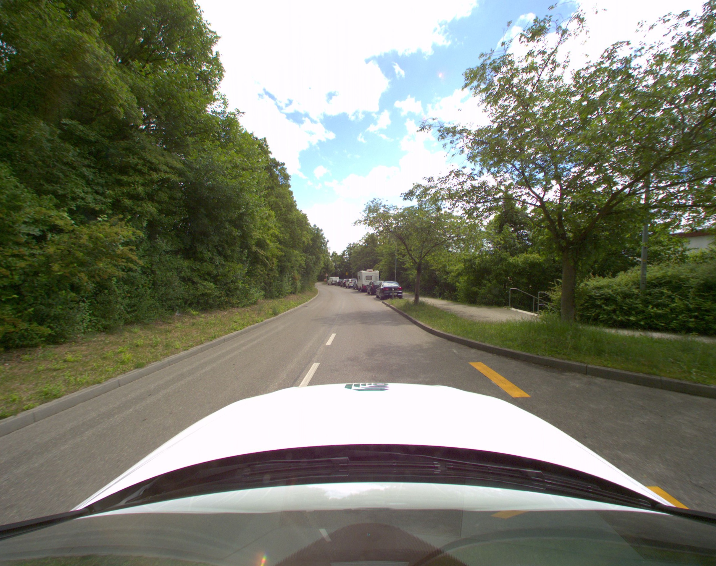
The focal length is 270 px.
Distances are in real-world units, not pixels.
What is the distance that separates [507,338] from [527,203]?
3.20 meters

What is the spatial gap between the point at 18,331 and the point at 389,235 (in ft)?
39.7

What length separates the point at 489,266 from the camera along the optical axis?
50.4 feet

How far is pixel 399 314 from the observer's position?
12.1 metres

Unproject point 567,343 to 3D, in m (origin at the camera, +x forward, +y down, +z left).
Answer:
(5.11, 1.17, -3.90)

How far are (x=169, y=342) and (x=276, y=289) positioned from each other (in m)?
12.7

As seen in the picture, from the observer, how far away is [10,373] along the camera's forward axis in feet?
12.8

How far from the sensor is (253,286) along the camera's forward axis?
14.1 metres

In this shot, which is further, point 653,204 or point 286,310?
point 286,310

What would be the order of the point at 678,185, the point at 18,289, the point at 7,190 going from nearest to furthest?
the point at 7,190 → the point at 18,289 → the point at 678,185

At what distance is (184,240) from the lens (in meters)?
8.99

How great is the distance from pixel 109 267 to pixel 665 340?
10925 mm

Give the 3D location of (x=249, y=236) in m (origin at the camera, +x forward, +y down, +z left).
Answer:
(12.06, -1.98, 5.10)

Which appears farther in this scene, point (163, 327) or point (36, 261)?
point (163, 327)

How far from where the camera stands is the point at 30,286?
4.68 meters

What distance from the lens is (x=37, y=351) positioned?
465 cm

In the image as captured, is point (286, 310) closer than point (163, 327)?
No

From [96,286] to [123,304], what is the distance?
946mm

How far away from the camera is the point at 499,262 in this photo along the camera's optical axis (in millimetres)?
14809

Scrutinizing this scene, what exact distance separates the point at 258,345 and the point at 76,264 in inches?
148

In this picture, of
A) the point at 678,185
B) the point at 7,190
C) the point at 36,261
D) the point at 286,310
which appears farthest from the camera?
the point at 286,310

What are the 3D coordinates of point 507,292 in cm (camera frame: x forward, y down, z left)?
(1425, 56, -766)

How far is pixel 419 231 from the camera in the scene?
11.4 metres
